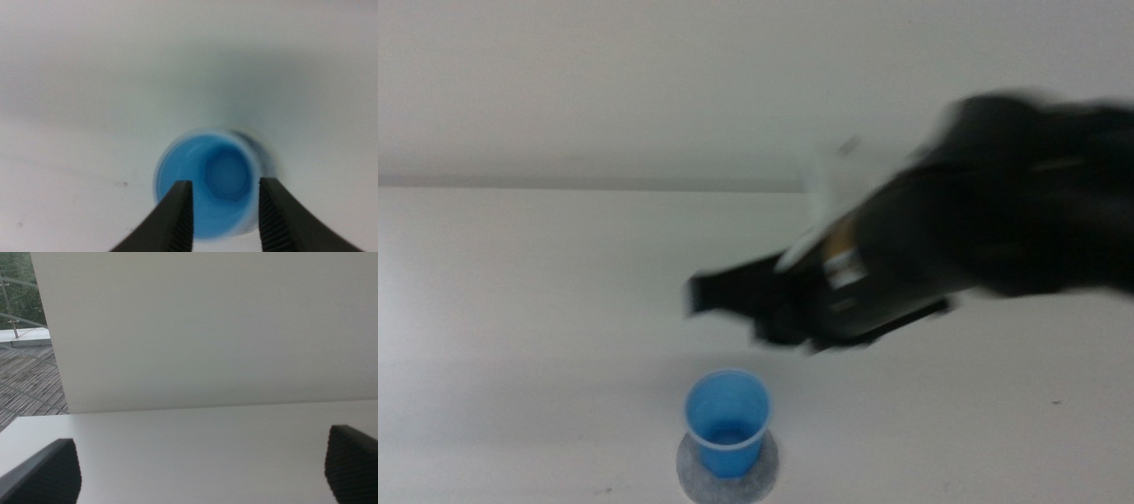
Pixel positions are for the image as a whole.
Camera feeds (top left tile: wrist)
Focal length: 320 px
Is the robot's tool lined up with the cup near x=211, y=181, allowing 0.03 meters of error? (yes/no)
no
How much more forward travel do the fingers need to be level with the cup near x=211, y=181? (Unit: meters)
Roughly 0.134 meters.
